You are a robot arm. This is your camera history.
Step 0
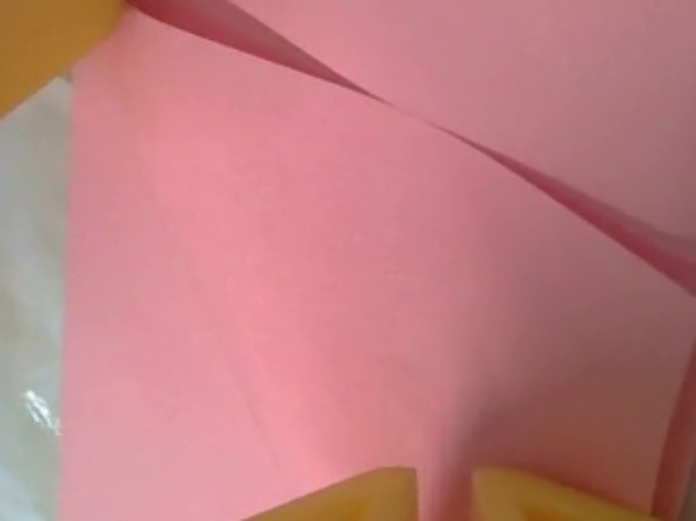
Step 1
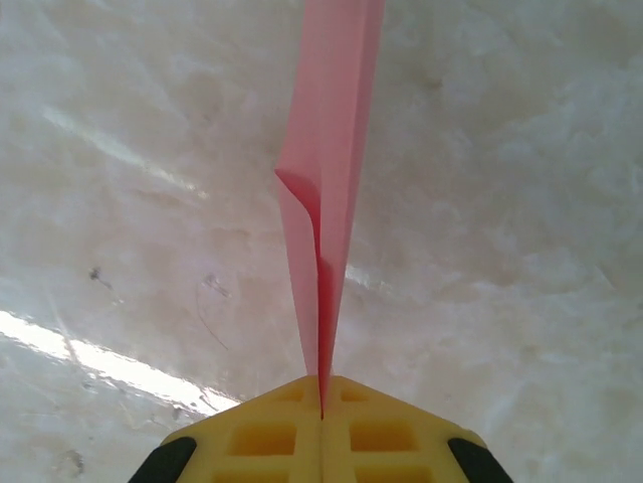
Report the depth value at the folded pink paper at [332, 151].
0.204 meters
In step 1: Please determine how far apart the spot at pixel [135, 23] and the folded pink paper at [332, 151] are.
0.107 meters
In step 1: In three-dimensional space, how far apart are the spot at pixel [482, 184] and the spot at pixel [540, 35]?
0.088 meters
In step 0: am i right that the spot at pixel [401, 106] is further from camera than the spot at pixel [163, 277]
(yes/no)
no
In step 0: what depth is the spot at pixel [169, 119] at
0.111 meters
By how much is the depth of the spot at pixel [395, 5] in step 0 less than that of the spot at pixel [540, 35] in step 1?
0.132 meters
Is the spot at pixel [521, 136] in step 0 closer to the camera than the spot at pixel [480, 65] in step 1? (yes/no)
yes
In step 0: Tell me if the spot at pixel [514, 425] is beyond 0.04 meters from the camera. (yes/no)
yes
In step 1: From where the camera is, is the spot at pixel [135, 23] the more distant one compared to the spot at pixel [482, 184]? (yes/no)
no
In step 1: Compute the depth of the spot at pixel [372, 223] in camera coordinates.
0.212 meters
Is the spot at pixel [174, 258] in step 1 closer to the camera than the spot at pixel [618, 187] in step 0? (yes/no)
no
